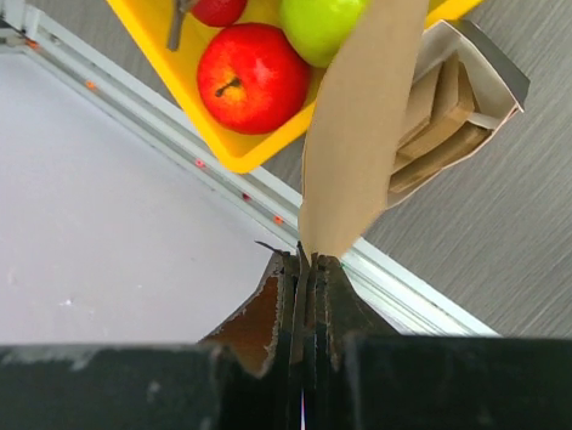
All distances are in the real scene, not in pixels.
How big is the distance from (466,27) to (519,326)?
0.242 m

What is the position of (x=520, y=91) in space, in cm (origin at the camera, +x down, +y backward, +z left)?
(-6.1, -22.8, -11.7)

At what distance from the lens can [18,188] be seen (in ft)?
1.251

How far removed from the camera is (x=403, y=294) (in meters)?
0.407

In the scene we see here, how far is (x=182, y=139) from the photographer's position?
1.546 ft

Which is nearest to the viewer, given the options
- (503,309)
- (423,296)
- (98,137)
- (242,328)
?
(242,328)

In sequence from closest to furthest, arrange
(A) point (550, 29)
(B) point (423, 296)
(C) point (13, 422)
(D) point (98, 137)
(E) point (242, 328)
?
1. (C) point (13, 422)
2. (E) point (242, 328)
3. (A) point (550, 29)
4. (B) point (423, 296)
5. (D) point (98, 137)

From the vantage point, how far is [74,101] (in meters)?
0.510

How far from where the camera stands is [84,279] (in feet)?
1.127

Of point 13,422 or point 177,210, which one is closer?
point 13,422

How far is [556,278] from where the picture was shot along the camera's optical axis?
34.3cm

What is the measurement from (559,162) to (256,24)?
8.90 inches

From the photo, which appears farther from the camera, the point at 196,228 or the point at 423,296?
the point at 196,228

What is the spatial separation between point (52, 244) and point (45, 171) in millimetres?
85

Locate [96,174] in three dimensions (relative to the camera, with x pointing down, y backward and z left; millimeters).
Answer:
(-37, -438, 169)

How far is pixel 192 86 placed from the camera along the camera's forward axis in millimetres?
349

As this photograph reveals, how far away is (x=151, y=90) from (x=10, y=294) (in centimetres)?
22.0

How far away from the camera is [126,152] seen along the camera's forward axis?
1.584ft

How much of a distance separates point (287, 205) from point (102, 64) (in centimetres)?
22.3

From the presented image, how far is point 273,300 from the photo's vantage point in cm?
10.2

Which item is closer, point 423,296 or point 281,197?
point 423,296

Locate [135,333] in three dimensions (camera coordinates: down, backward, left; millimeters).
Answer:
(80, -329, 101)

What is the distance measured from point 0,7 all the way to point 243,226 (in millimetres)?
330
